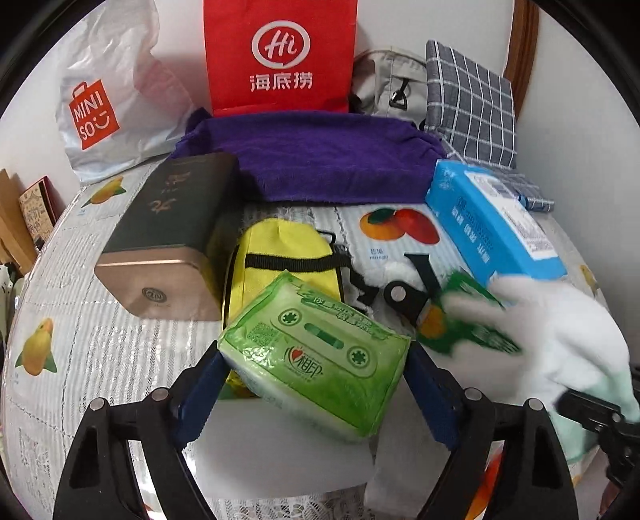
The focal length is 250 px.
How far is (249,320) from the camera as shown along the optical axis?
0.102 meters

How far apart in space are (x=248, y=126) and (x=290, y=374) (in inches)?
14.47

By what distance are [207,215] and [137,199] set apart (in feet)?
0.231

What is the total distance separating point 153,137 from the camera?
0.257 meters

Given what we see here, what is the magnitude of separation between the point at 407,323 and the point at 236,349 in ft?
0.389

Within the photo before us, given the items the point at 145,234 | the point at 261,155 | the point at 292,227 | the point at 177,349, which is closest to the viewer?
the point at 145,234

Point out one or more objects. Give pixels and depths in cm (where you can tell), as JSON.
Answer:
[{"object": "checked pillow", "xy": [467, 100], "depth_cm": 27.6}, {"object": "white shopping bag", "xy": [108, 100]}, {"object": "purple towel", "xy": [320, 156], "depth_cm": 29.2}, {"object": "glove", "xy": [560, 319]}, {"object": "white foam block", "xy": [279, 448], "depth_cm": 11.0}, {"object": "blue tissue pack", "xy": [493, 223], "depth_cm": 15.6}]

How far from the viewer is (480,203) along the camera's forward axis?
0.555 feet

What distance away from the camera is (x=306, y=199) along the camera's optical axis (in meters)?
0.218

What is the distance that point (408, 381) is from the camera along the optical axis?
10.1 cm

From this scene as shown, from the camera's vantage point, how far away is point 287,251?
164 mm

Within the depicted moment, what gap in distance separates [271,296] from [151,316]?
10.3cm

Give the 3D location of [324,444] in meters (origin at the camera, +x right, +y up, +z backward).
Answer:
(0.005, -0.091, -0.113)

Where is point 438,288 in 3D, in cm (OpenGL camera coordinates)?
(9.3, -0.8, -17.1)

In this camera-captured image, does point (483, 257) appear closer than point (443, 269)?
Yes

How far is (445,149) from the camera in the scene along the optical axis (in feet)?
0.980

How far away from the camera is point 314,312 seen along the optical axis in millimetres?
107

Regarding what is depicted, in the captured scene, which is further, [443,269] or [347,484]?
[443,269]
